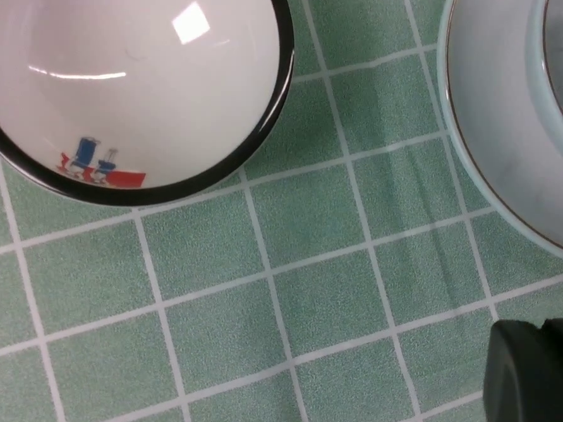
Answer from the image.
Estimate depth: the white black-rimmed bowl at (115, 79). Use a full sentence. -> In camera coordinates, the white black-rimmed bowl at (115, 79) has a depth of 22.8 cm.
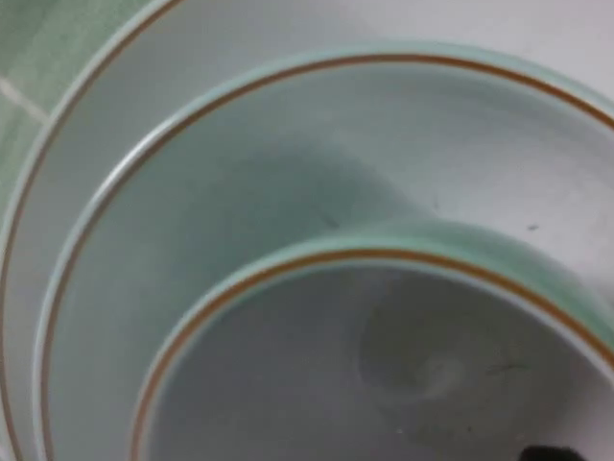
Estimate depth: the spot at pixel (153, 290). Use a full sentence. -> In camera coordinates, the spot at pixel (153, 290) has a depth of 16.7 cm.
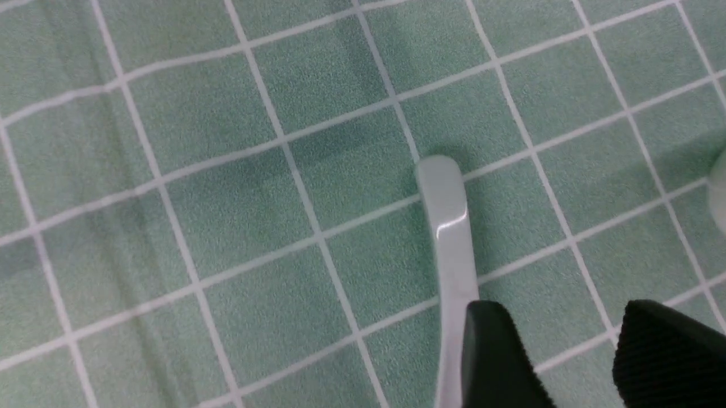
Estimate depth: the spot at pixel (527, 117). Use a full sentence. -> In camera coordinates, the spot at pixel (527, 117) has a depth of 20.6 cm.
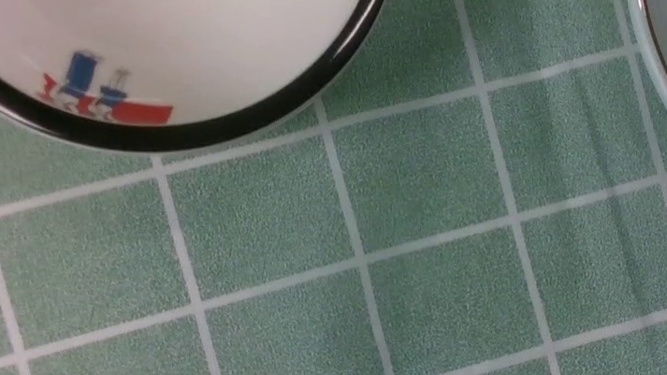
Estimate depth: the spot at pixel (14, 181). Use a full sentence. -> In camera coordinates, the spot at pixel (14, 181) has a depth of 23.9 cm.
